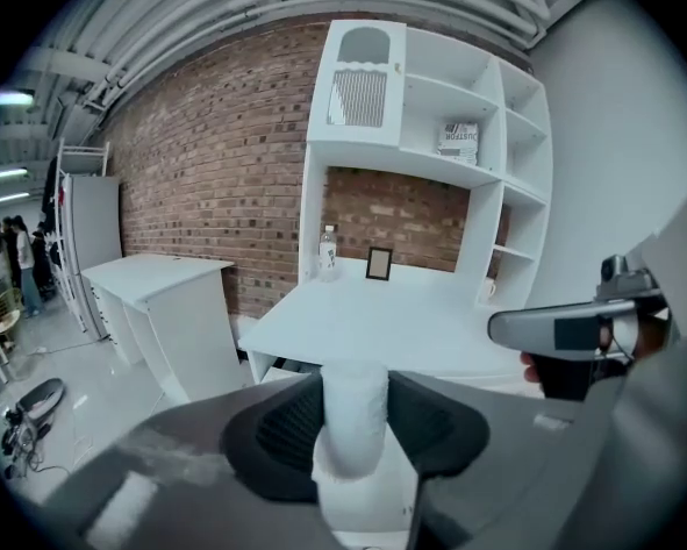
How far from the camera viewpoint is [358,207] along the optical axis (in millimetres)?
795

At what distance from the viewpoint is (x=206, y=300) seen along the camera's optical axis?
74.8 centimetres

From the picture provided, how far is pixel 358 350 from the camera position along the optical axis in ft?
1.02

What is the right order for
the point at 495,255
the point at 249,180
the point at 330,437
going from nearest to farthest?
the point at 330,437, the point at 495,255, the point at 249,180

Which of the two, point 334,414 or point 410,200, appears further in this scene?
point 410,200

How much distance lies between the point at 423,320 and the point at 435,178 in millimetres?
597

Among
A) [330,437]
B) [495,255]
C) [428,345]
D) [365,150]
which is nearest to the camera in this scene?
[330,437]

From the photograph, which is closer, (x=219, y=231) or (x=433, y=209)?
(x=433, y=209)

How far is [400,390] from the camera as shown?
80mm

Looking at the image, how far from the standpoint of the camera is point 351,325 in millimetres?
400

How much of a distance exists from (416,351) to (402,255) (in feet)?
1.94

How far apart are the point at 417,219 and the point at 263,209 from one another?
0.78 metres

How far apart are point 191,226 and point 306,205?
93.1 centimetres

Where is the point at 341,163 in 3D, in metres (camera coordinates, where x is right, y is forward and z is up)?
(-0.011, 0.655, 0.461)

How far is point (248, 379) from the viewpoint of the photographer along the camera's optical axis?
1062 millimetres

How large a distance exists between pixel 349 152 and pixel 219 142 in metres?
0.84

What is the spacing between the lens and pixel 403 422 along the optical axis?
7.3cm

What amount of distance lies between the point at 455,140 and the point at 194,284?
4.238 ft

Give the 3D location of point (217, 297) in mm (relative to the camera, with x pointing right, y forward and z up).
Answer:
(-680, 830, -116)

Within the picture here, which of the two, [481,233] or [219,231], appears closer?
[481,233]

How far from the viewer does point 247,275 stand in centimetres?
95.1

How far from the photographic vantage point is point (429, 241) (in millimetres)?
800

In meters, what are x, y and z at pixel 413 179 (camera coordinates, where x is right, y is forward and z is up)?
(0.323, 0.730, 0.448)
